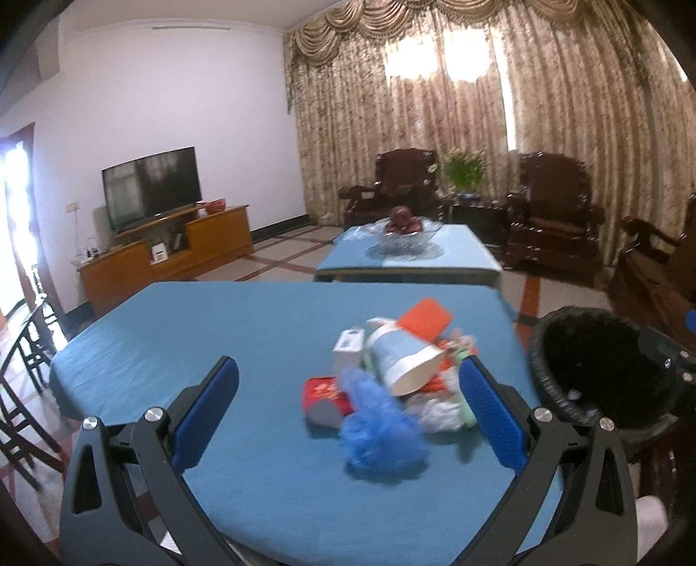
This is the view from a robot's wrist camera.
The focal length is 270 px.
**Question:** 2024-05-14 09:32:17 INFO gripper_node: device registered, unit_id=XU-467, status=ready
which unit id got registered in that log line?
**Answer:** XU-467

**Question:** Let me check the distance from the tipped paper cup at (407, 364) to the blue crumpled bag at (379, 431). Measure in cm. Roughly is fine.
**Answer:** 8

**Question:** Tell me how far into the scene the blue-clothed table at (218, 327) sits, measured from the camera. Measure in cm. Roughly is fine.
**Answer:** 56

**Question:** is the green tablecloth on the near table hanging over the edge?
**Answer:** The near table's cloth is blue, not green, and it does hang over the edge.

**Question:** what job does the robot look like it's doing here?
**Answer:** It looks like it's clearing a pile of trash off the table, probably into the black bin.

**Question:** Please give distance of the spot at pixel (295, 398) from the spot at (424, 320). Measure in cm. Roughly is fine.
**Answer:** 23

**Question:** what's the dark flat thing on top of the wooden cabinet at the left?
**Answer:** It's a flat-screen TV, and the screen looks off.

